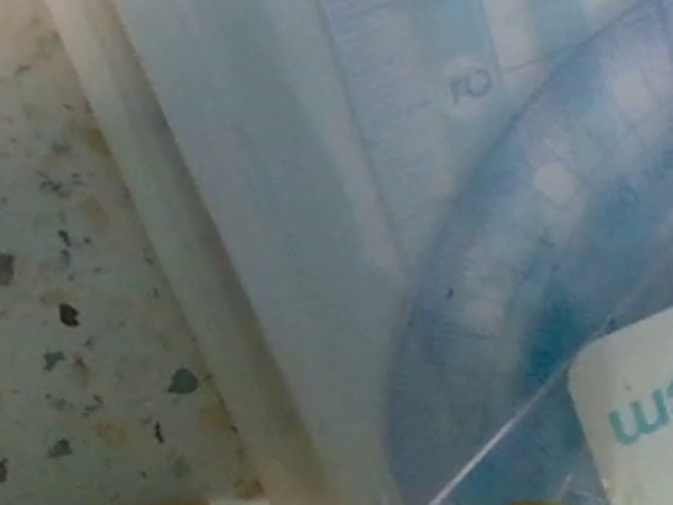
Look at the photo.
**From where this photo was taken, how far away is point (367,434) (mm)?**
96

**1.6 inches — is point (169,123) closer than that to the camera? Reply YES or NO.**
NO.

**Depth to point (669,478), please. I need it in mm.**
108

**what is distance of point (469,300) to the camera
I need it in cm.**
10

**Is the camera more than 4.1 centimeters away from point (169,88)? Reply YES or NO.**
YES.

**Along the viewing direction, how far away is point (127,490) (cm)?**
9

